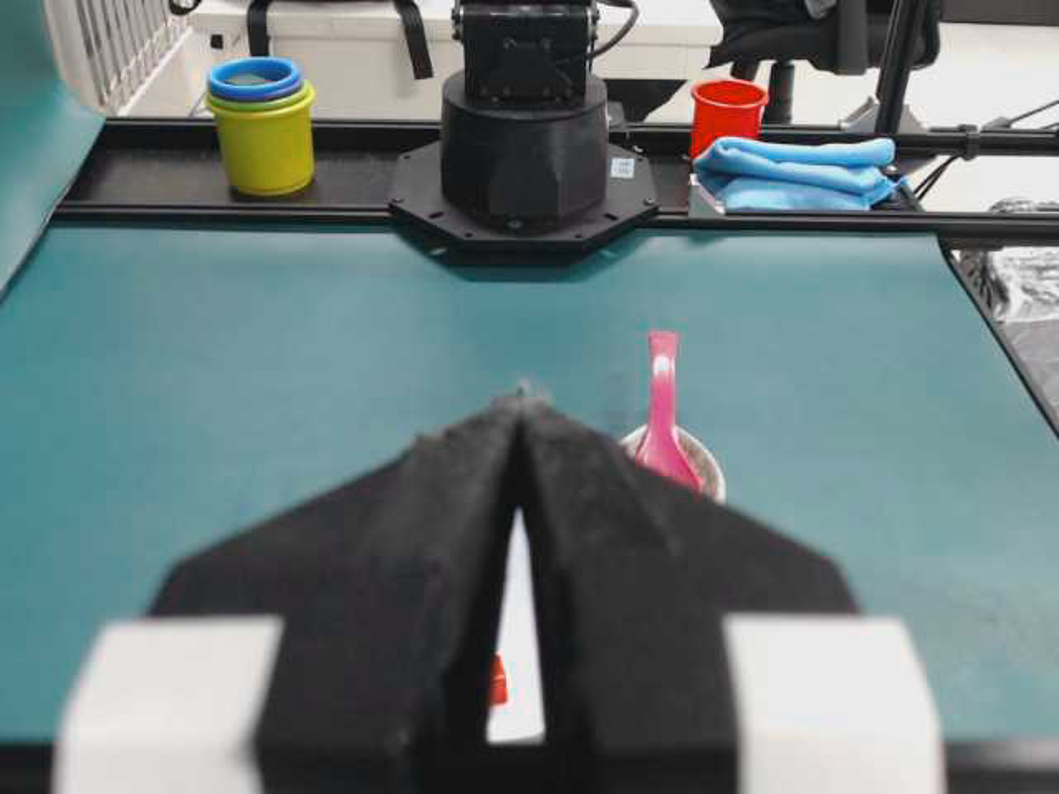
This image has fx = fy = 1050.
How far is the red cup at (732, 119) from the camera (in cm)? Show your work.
Physical span ~ 5.4 cm
Edge pixels: (693, 118), (761, 120)
Span in the image = sqrt((761 - 693)**2 + (120 - 118)**2) = 68 px
Distance = focal length * physical span / span in the image = 1050 * 5.4 / 68 = 83.4 cm
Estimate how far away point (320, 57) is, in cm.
126.2
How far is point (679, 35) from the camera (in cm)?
126.9
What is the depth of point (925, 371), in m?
0.605
